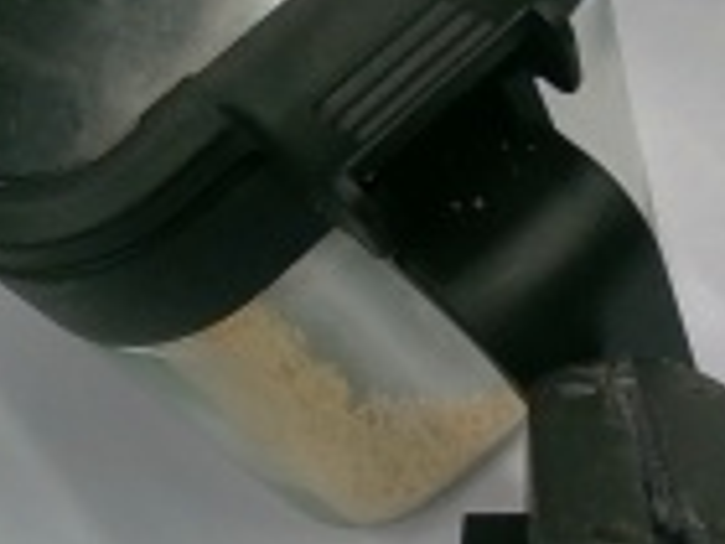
Farther one, the spot at (126, 499) or the spot at (95, 44)?
spot at (126, 499)

Farther one, the spot at (639, 531) or the spot at (194, 137)?
spot at (194, 137)

Farther one, the spot at (717, 246) or the spot at (660, 442)?
spot at (717, 246)

What's the range from the camera to the spot at (649, 344) (cm)? Digits only.
9.6

